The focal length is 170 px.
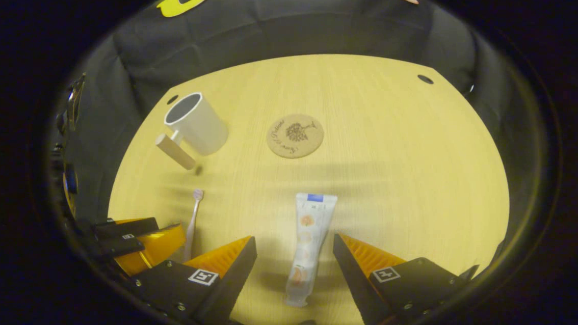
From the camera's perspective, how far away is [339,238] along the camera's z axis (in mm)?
138

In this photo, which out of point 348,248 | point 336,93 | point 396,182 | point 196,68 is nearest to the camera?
point 348,248

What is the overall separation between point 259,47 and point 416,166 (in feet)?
2.050

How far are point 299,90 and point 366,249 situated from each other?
327mm

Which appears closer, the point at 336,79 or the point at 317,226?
the point at 317,226

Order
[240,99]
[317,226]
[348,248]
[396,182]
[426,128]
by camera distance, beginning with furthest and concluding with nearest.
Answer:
[240,99], [426,128], [396,182], [317,226], [348,248]

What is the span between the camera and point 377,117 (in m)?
0.241

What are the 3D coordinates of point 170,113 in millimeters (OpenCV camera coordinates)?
(-185, -87, 195)

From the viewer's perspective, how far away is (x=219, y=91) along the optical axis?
37.9cm

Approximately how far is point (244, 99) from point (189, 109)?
0.139 meters

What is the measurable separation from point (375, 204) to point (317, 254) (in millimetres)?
97

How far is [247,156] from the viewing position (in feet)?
0.801

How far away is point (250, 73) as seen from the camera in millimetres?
409

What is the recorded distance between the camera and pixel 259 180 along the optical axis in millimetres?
220

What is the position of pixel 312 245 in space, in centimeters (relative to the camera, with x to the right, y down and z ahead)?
(2.4, 9.9, 15.0)

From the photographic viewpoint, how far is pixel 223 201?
0.211 metres

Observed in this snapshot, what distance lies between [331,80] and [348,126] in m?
0.165

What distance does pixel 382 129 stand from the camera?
0.748 feet

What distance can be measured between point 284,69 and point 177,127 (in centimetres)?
34.0

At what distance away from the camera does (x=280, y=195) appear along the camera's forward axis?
20.3cm

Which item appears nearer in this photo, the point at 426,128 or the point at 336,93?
the point at 426,128

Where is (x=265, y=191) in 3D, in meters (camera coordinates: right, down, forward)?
(-0.031, 0.043, 0.210)

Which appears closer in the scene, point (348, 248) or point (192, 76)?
point (348, 248)
